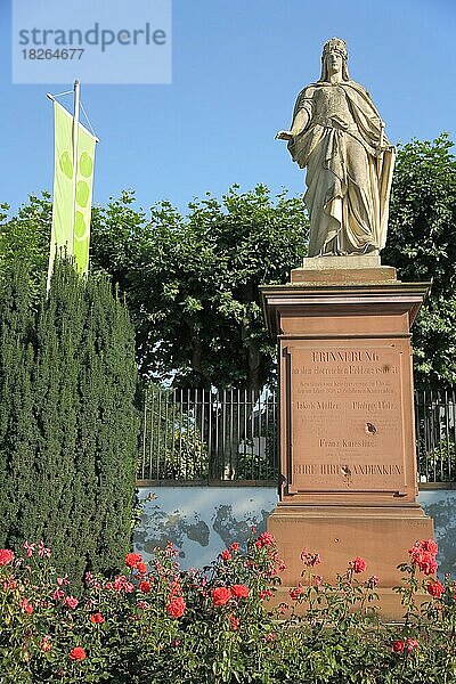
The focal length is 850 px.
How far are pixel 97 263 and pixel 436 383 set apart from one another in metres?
8.94

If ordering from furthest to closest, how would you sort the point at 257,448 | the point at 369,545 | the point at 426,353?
the point at 426,353, the point at 257,448, the point at 369,545

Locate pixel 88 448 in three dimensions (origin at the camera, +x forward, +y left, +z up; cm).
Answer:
(905, 149, -114)

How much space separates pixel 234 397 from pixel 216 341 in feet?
19.4

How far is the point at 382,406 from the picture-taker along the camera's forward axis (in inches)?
288

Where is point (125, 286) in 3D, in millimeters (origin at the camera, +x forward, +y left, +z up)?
(21281, 2564, 1389)

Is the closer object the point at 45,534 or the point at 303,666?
the point at 303,666

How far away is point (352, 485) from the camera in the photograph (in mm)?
7164

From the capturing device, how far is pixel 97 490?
9.15 meters

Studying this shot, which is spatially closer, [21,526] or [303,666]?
[303,666]

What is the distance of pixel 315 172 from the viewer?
824 centimetres

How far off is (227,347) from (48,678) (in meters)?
15.3

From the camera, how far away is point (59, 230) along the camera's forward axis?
503 inches

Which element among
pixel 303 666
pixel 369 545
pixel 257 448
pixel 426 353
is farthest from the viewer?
pixel 426 353

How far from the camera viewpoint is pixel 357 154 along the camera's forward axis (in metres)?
8.12

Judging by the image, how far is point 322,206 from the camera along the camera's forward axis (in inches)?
320

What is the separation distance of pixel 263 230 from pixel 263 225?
0.25 meters

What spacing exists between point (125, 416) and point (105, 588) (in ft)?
12.8

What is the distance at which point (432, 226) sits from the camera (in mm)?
18719

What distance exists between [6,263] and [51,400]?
952cm

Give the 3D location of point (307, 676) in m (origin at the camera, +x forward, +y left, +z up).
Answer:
(4.79, -0.45, -1.89)

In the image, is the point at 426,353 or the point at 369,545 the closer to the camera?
the point at 369,545

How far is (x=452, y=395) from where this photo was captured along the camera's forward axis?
13727 millimetres
